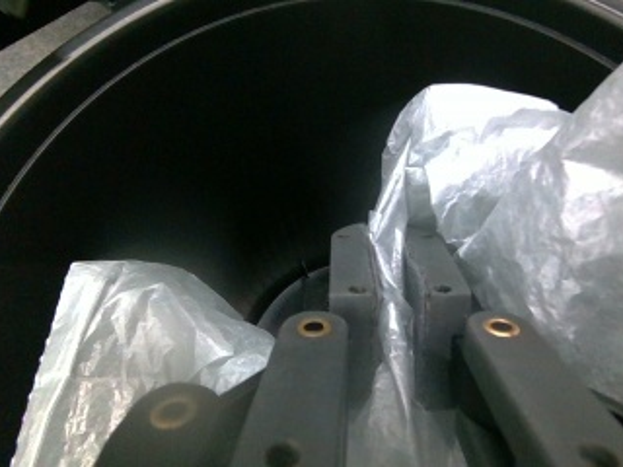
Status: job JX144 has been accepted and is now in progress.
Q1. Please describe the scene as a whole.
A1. A grey mechanical gripper reaches into a dark container with a curved rim. Its jaws are closed on thin, translucent plastic, and more of the crumpled material lies to the left and right.

Q2. How far apart, point to point, are the spot at (302, 327) and the spot at (415, 218), in mm? Answer in JSON.
A2. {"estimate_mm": 51}

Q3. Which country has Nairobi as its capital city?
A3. Nairobi is the capital city of Kenya.

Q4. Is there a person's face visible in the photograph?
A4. No, there is not.

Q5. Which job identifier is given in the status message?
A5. JX144

Q6. How far is the bag at pixel (604, 234) to the spot at (238, 94), in mm? Answer in JSON.
A6. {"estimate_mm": 149}

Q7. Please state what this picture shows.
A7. The picture shows a grey gripper holding crinkled, translucent plastic inside a dark, round container.

